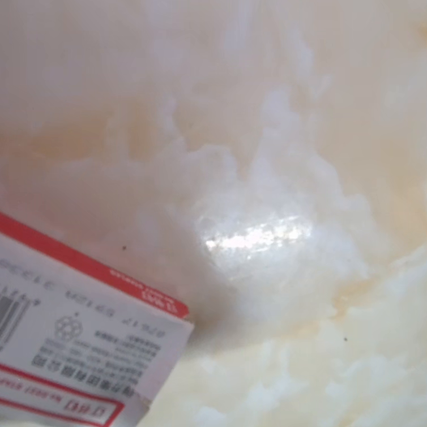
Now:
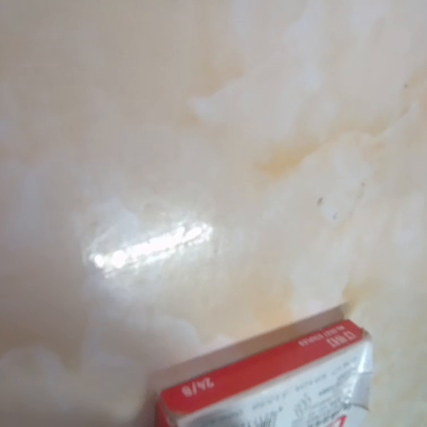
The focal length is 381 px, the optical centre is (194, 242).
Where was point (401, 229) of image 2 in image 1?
out of view
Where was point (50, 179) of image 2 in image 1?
[259, 3]
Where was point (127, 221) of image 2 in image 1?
[305, 54]
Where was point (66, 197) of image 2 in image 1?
[266, 21]
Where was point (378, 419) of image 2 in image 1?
out of view
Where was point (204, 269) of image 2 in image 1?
[355, 120]
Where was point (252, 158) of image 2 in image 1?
[412, 20]
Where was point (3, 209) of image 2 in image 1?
[225, 21]
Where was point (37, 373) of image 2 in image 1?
[221, 173]
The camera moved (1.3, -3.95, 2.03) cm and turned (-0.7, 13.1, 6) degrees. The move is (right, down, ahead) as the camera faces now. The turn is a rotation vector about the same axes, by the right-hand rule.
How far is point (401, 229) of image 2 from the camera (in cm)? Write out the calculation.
Match in image 1: out of view, so can't triangulate
Depth ≈ 12.3 cm
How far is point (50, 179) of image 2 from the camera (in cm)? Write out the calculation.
Match in image 1: (259, 3)
Lens distortion: small, but non-square pixels can throw off triangulation
Depth ≈ 6.0 cm
